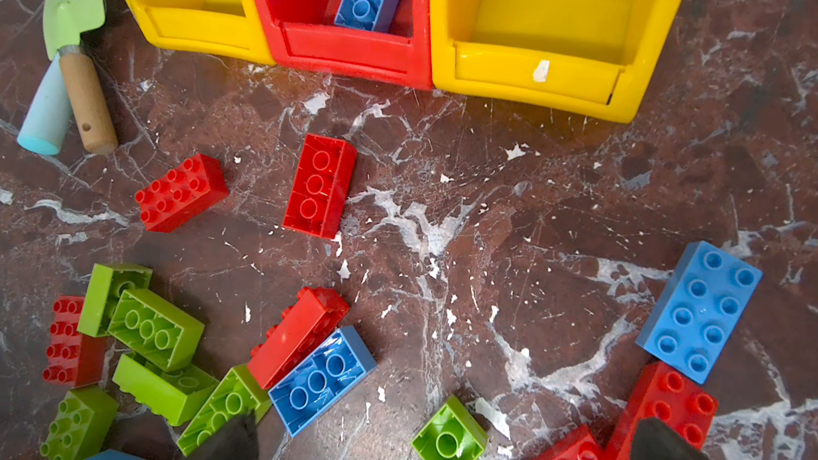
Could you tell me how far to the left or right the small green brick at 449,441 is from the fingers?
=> 0.3 in right.
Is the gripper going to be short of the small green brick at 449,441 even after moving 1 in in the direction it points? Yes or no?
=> Yes.
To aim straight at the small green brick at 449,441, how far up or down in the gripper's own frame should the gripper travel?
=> 5.0 in down.
